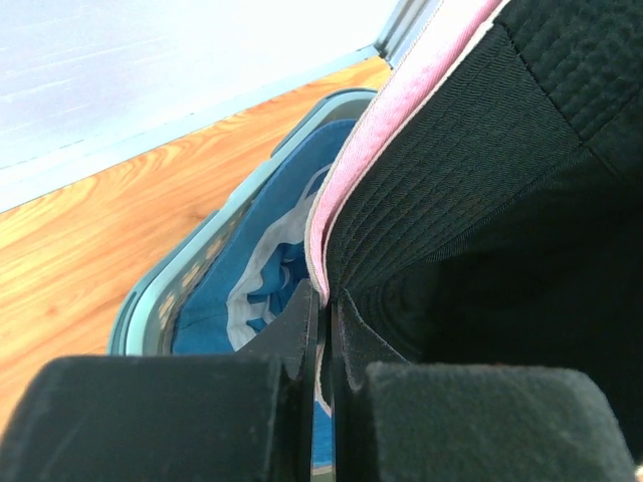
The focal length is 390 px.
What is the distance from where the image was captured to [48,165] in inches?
14.21

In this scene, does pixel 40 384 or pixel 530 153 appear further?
pixel 530 153

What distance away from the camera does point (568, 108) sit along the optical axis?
0.182 meters

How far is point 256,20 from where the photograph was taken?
1.334 ft

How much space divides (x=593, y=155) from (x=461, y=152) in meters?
0.080

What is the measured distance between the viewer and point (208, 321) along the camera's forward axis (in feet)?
0.883

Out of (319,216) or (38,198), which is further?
(38,198)

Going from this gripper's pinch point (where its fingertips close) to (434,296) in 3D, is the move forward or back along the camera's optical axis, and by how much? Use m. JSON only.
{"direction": "forward", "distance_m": 0.101}

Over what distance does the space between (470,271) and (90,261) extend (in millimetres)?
316

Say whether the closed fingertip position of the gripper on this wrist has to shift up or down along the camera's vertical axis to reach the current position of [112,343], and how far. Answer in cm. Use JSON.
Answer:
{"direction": "down", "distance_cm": 2.7}

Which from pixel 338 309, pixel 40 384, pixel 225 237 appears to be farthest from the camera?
pixel 225 237

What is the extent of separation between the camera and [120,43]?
31.6cm

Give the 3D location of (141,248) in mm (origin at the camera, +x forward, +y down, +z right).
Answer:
(366, 4, -175)

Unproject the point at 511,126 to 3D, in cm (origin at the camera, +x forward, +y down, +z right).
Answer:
(17.8, -5.4, 8.4)

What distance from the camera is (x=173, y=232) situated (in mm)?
384

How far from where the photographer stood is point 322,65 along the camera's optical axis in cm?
57.5

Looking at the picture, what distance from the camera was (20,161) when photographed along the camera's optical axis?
1.133ft

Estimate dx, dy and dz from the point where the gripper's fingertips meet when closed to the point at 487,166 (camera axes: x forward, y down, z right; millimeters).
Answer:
(36, -56, 77)

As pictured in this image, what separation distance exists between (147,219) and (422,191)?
0.299 meters

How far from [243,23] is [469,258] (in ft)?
1.084

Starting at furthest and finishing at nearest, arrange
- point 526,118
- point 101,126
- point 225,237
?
1. point 101,126
2. point 225,237
3. point 526,118

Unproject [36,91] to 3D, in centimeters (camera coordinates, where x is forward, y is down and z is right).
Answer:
(30.0, -11.8, -22.5)

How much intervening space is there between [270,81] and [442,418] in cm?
54.5

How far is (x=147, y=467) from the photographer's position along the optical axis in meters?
0.029

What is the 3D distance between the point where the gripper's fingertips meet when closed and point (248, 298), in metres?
0.168

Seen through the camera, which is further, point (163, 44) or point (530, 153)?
point (163, 44)

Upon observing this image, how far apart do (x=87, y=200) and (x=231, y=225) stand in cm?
21.2
